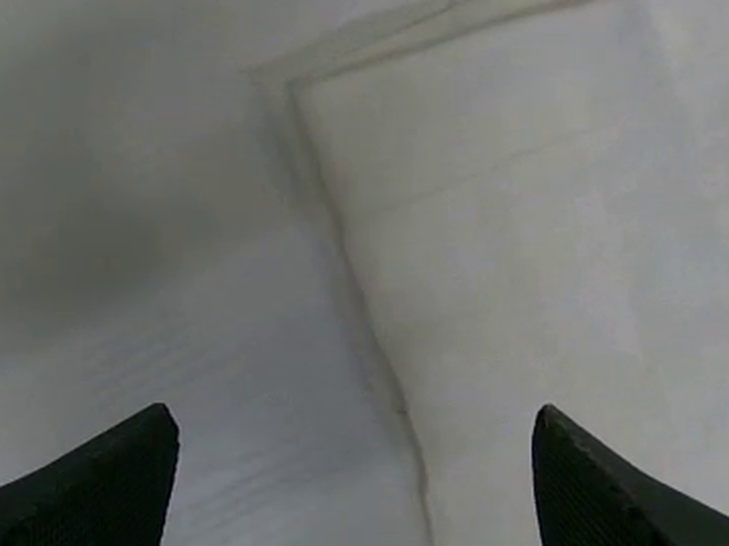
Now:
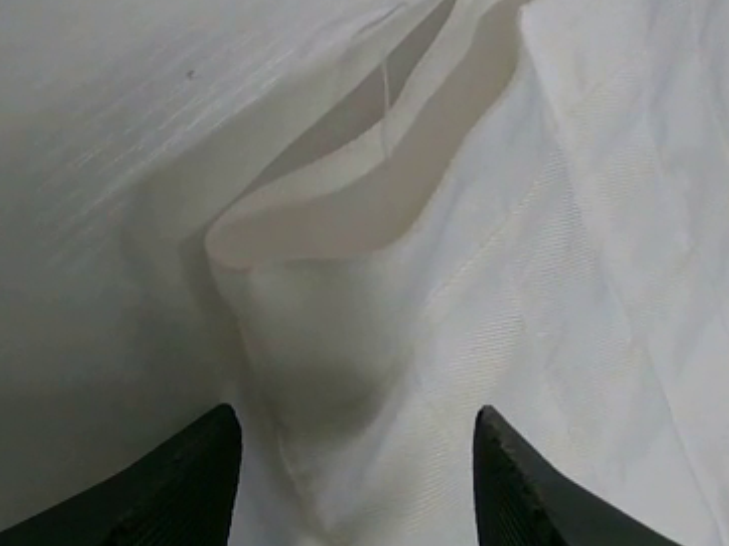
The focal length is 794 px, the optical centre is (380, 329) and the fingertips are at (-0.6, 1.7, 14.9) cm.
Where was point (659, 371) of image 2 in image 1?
out of view
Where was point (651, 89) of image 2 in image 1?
out of view
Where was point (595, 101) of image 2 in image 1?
[715, 65]
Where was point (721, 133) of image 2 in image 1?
out of view
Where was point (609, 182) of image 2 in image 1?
[726, 147]
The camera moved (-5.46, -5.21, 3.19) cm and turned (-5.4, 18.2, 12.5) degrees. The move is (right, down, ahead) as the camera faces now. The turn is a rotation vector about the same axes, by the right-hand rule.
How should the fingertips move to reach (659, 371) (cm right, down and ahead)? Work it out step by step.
In image 1: out of view, so can't triangulate
Estimated depth ≈ 26.2 cm
Right of the camera = (x - centre x) * depth / focal length = (659 - 380) * 26.2 / 794 = 9.2 cm
Down from the camera = (y - centre y) * depth / focal length = (371 - 329) * 26.2 / 794 = 1.4 cm
Offset = (right, down, depth) - fingertips = (9.2, 1.4, 26.2) - (-0.6, 1.7, 14.9) = (9.8, -0.3, 11.3) cm
Is that point where the fingertips would close? no
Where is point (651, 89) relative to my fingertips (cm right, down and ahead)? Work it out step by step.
In image 1: out of view, so can't triangulate
Estimated depth ≈ 22.6 cm
Right of the camera = (x - centre x) * depth / focal length = (651 - 380) * 22.6 / 794 = 7.7 cm
Down from the camera = (y - centre y) * depth / focal length = (89 - 329) * 22.6 / 794 = -6.8 cm
Offset = (right, down, depth) - fingertips = (7.7, -6.8, 22.6) - (-0.6, 1.7, 14.9) = (8.3, -8.5, 7.7) cm
Is that point where the fingertips would close? no
